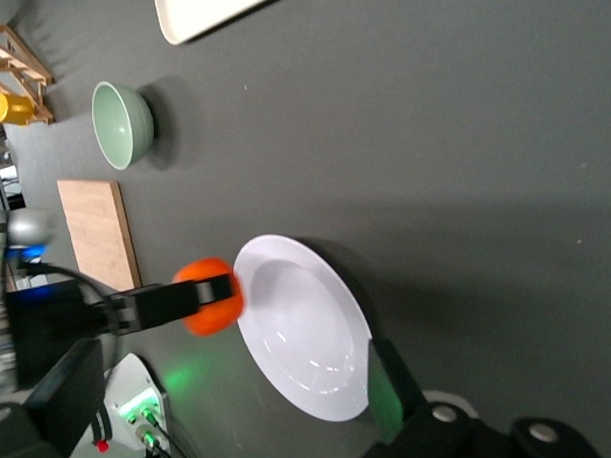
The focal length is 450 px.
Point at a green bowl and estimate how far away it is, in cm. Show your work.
Location: (121, 146)
Opposite edges: (123, 85), (123, 169)
Apparent span = 169 − 85 = 84 px
True span ≈ 13.0 cm
Depth = focal length × true span / apparent span = 450 × 13.0 / 84 = 69.6 cm
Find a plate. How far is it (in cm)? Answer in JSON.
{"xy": [303, 324], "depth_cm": 53.1}
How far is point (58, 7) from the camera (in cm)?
86.0
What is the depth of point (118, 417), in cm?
92.1
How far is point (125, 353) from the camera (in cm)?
108.1
